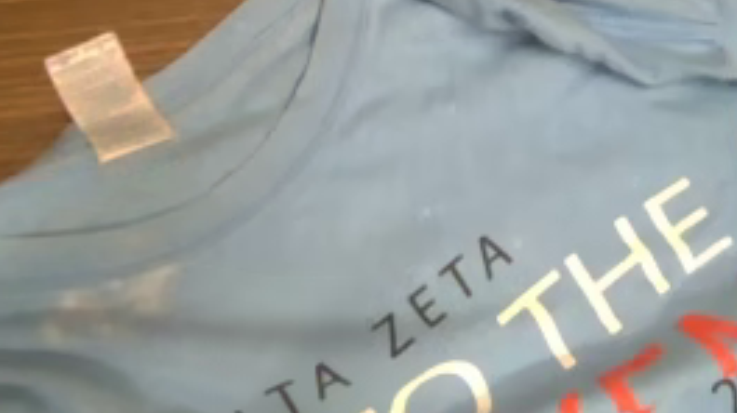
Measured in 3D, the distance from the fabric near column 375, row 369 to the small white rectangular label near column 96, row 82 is 142 millimeters.
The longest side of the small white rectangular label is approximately 44 millimeters.
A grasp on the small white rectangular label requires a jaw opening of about 26 millimeters.
